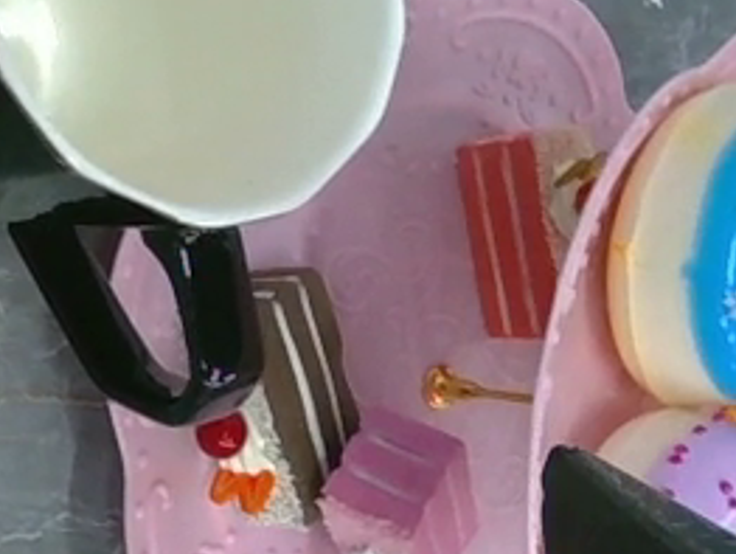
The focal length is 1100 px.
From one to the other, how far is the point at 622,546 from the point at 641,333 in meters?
0.115

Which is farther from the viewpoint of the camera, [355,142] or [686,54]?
[686,54]

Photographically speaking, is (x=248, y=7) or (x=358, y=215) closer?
(x=248, y=7)

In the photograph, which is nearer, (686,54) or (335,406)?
(335,406)

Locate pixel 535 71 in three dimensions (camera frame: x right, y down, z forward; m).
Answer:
(0.053, -0.066, 0.372)

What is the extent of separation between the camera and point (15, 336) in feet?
0.882

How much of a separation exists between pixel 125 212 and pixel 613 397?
0.118 metres

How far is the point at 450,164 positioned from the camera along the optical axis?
0.362m

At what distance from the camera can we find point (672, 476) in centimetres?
22.1

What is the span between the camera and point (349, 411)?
307mm

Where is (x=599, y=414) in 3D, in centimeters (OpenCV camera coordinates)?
(4.9, 2.9, 24.0)

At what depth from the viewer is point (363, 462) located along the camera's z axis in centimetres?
29.1

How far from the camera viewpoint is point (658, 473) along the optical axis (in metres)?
0.222

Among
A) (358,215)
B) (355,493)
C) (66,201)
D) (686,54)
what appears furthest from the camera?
(686,54)

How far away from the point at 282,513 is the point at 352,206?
9.6 cm

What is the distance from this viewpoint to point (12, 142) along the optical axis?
16.9 centimetres

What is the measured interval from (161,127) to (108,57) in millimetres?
40

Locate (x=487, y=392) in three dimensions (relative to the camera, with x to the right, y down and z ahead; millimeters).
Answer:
(36, 36, 344)

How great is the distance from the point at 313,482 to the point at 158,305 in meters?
0.066

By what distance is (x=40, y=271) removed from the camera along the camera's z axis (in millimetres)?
228

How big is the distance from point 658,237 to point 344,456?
107 mm

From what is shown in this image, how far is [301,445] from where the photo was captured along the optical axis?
0.958 feet

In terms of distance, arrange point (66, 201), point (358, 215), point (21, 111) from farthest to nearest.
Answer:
point (358, 215), point (66, 201), point (21, 111)
